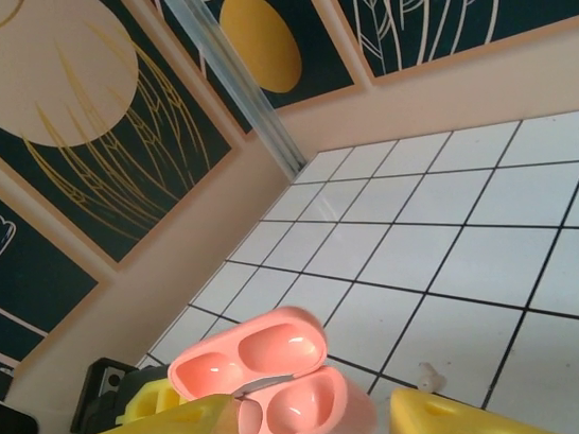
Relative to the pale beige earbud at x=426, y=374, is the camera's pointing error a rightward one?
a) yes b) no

b

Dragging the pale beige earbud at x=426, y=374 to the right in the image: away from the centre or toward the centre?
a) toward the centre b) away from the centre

b

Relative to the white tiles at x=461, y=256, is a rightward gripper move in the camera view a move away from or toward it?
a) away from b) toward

b

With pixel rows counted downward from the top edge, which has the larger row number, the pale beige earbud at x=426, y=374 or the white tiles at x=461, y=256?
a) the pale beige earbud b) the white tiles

a

